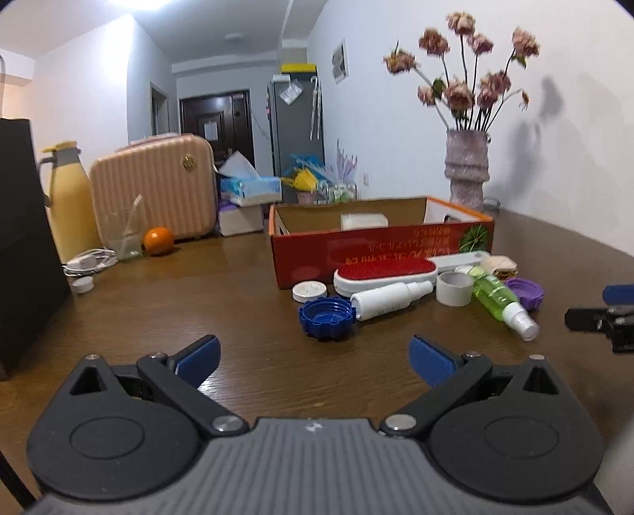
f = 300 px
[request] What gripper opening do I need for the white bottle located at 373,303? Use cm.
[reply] Close to 2.7 cm.
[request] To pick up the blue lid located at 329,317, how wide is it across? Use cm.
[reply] Looks like 5.1 cm.
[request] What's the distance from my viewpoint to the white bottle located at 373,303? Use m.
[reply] Depth: 0.281 m.
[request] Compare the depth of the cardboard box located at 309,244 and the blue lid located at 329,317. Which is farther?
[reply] The cardboard box, by depth.
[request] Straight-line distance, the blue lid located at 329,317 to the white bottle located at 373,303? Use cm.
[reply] My estimate is 4.5 cm.
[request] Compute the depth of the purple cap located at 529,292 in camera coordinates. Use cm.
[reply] I'd estimate 26.9 cm.
